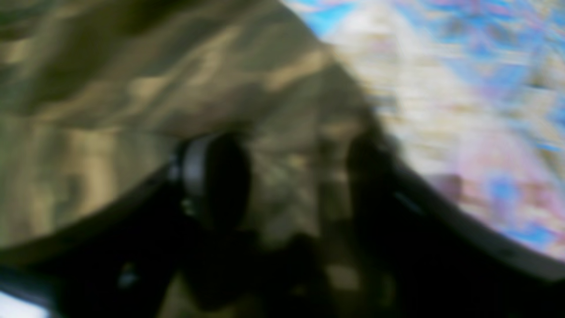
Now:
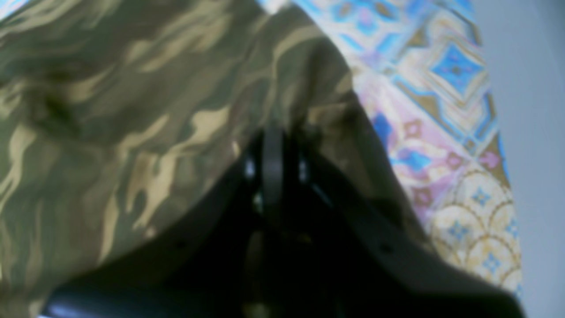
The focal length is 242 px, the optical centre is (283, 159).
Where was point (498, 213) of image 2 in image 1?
out of view
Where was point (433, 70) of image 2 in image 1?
out of view
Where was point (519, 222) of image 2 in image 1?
out of view
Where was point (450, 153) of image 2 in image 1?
out of view
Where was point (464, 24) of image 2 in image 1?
out of view
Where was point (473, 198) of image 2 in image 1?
out of view
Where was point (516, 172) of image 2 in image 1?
out of view
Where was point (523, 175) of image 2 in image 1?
out of view
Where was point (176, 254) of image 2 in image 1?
on the gripper
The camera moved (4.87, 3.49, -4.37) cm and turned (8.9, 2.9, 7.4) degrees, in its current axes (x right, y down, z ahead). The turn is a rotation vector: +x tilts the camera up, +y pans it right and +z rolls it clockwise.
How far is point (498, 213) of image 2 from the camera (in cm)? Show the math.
Match in image 1: out of view, so can't triangulate
Estimated depth ≈ 15.2 cm
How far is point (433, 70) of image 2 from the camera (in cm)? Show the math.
Match in image 1: out of view, so can't triangulate
Estimated depth ≈ 16.7 cm
